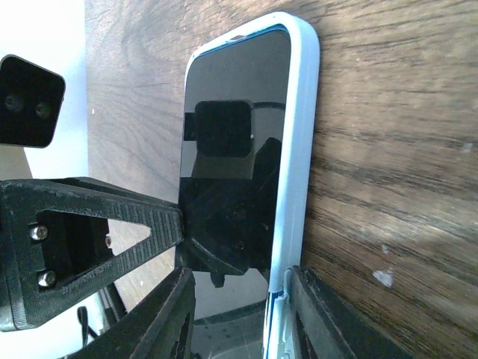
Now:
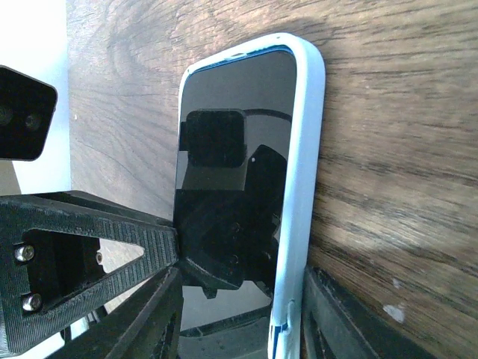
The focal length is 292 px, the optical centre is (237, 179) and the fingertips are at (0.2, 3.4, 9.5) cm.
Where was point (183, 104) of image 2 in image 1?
[188, 89]
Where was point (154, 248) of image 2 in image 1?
[161, 228]
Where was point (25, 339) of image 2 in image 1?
[41, 312]
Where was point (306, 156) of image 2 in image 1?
[301, 134]
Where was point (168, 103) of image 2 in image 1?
[177, 91]
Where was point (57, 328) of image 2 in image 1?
[70, 303]
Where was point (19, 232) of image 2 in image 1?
[33, 213]
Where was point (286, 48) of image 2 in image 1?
[282, 27]
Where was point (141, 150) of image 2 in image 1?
[152, 139]
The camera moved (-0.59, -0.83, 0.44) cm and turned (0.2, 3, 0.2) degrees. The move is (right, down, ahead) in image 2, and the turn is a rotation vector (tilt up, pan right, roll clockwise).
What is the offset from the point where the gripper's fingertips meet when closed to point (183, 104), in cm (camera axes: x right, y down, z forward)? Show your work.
Match in image 1: (188, 89)
Lens distortion: small
Corrected for the turn = (188, 89) rotated by (-0.2, -3, -0.2) degrees = (172, 89)
Disparity in y = 89 - 104 = -15 px
Pixels from centre = 89 - 179 = -90 px
Depth = (focal length · move down - pixels from centre · move ahead) / disparity = (292 · (-0.83) - (-90) · 0.44) / (-15) = (-242.36 - (-39.6)) / (-15) = -202.76 / (-15) = 13.5 cm
Right of the camera = (x - centre x) · depth / focal length = (183 - 237) · 13.5 / 292 = -2.5 cm
Down from the camera = (y - centre y) · depth / focal length = (104 - 179) · 13.5 / 292 = -3.5 cm
From the fingertips = (right, down, depth) - fingertips = (-2.5, -3.5, 13.5) - (0.2, 3.4, 9.5) = (-2.7, -6.9, 4.0) cm
Between the fingers? no
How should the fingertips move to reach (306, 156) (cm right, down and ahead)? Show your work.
Match in image 1: (301, 134)
Lens distortion: small
Corrected for the turn = (301, 134) rotated by (-0.2, -3, -0.2) degrees = (285, 135)
Disparity in x = 285 - 306 = -21 px
Pixels from centre = 285 - 237 = 48 px
Depth = (focal length · move right - pixels from centre · move ahead) / disparity = (292 · (-0.59) - 48 · 0.44) / (-21) = (-172.28 - 21.12) / (-21) = -193.4 / (-21) = 9.2 cm
Right of the camera = (x - centre x) · depth / focal length = (306 - 237) · 9.2 / 292 = 2.2 cm
Down from the camera = (y - centre y) · depth / focal length = (156 - 179) · 9.2 / 292 = -0.7 cm
From the fingertips = (right, down, depth) - fingertips = (2.2, -0.7, 9.2) - (0.2, 3.4, 9.5) = (2.0, -4.1, -0.3) cm
Between the fingers? no
